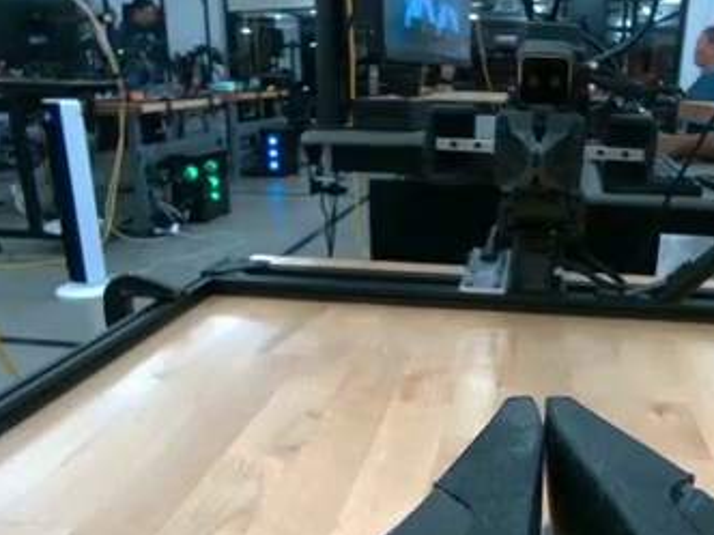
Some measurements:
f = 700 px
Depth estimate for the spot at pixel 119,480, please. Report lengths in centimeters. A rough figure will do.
~47 cm
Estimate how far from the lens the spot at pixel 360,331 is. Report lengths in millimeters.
~721 mm
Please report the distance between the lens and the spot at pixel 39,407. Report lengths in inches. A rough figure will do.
~23 in
